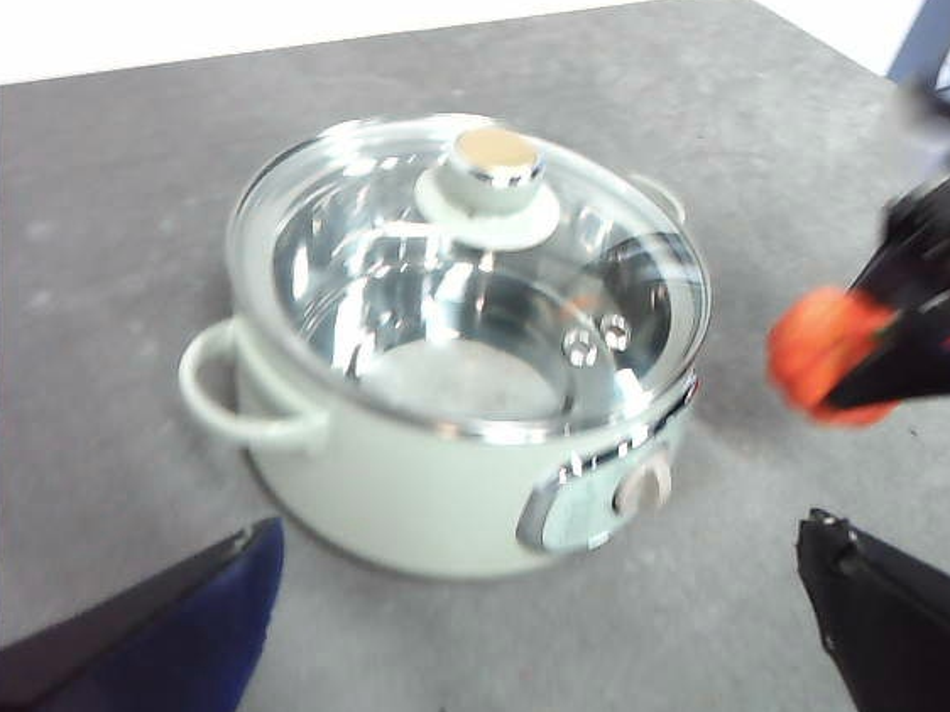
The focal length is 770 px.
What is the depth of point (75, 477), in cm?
41.8
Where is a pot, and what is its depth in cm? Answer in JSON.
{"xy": [416, 467], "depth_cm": 32.2}
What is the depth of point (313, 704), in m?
0.36
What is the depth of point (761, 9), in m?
1.11
